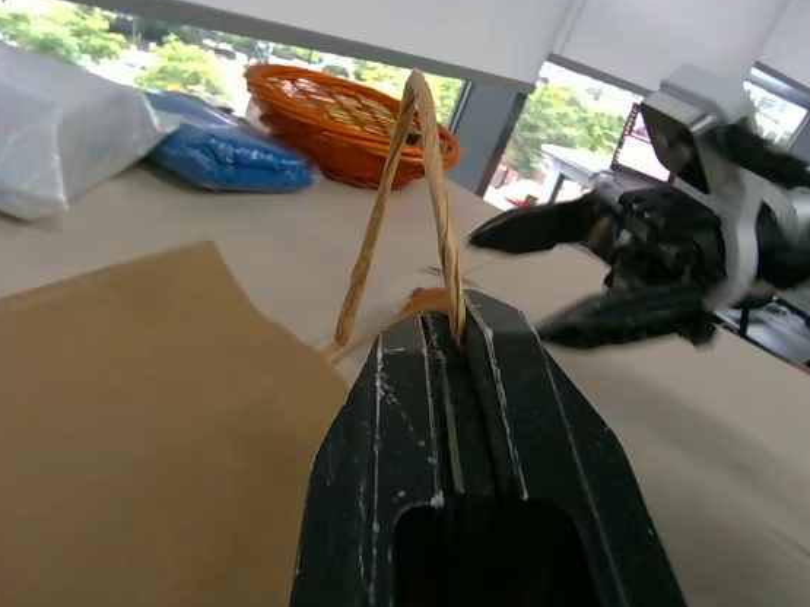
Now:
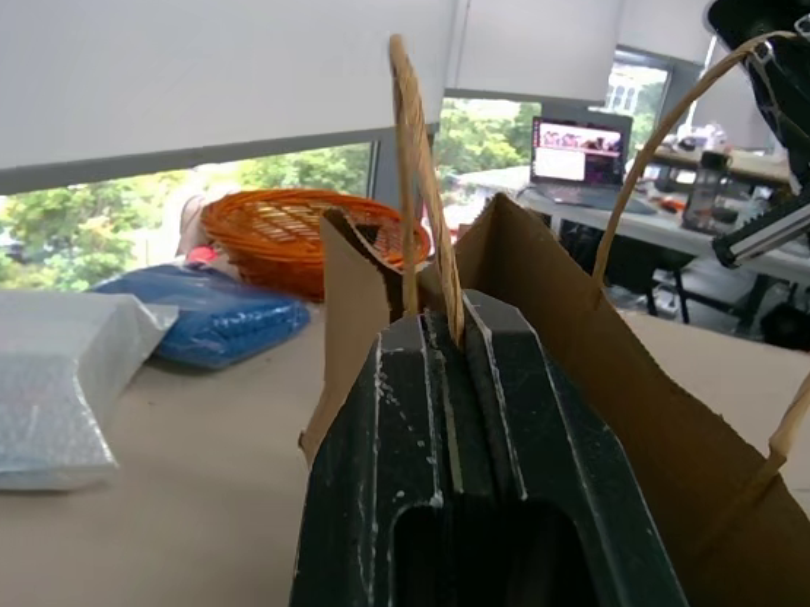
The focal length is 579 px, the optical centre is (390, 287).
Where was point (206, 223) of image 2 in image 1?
[247, 74]
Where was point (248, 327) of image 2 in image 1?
[243, 160]
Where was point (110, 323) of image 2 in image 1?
[109, 103]
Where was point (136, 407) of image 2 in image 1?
[117, 192]
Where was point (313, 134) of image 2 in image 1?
[395, 49]
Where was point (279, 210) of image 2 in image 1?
[327, 93]
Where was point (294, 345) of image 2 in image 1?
[287, 199]
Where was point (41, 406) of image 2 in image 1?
[17, 136]
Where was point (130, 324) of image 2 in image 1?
[132, 117]
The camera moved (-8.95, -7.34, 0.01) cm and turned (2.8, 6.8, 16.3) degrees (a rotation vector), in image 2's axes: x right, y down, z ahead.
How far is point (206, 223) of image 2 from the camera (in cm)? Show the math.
In image 1: (247, 74)
Lens distortion: small
Without the rotation = (247, 74) rotated by (-2.8, -6.8, -16.3) degrees = (123, 156)
Disparity in x = 123 - 206 = -83 px
Pixels from centre = 123 - 390 = -267 px
Depth = (focal length * move right - pixels from centre * move ahead) / disparity = (579 * (-8.95) - (-267) * 0.01) / (-83) = (-5182.05 - (-2.67)) / (-83) = -5179.38 / (-83) = 62.4 cm
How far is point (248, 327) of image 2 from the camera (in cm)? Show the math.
In image 1: (243, 160)
Lens distortion: small
Without the rotation = (243, 160) rotated by (-2.8, -6.8, -16.3) degrees = (142, 242)
Disparity in x = 142 - 248 = -106 px
Pixels from centre = 142 - 390 = -248 px
Depth = (focal length * move right - pixels from centre * move ahead) / disparity = (579 * (-8.95) - (-248) * 0.01) / (-106) = (-5182.05 - (-2.48)) / (-106) = -5179.57 / (-106) = 48.9 cm
